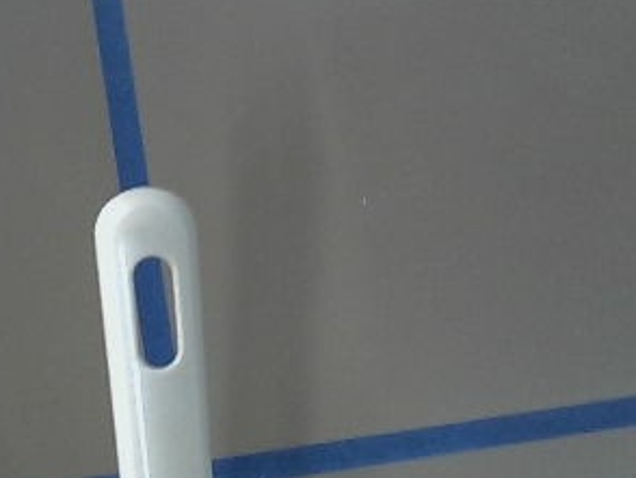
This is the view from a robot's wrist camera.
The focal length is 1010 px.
How far apart, point to point, are pixel x=418, y=288 and pixel x=459, y=303? Reply in plain English. Answer: The actual distance between pixel x=418, y=288 and pixel x=459, y=303 is close to 14 millimetres.
I'm checking: pixel x=24, y=316 further than 510 millimetres from the camera? Yes or no? Answer: no
Looking at this photo, what's the depth of pixel x=65, y=154? Reply in plain English. Answer: Pixel x=65, y=154 is at a depth of 308 millimetres.
Depth reading at pixel x=267, y=336? Reply in plain English. Answer: Seen from the camera, pixel x=267, y=336 lies at a depth of 313 millimetres.
Tell me the distance from the viewpoint to pixel x=459, y=303. Reply in plain English. Answer: The camera is separated from pixel x=459, y=303 by 328 millimetres.
Pixel x=353, y=52 is how far from the camera? Reply in plain English. Answer: The depth of pixel x=353, y=52 is 332 millimetres.
Give me the range from the camera to pixel x=474, y=468. Reply in plain English. Answer: Judging by eye, pixel x=474, y=468 is 321 millimetres from the camera.
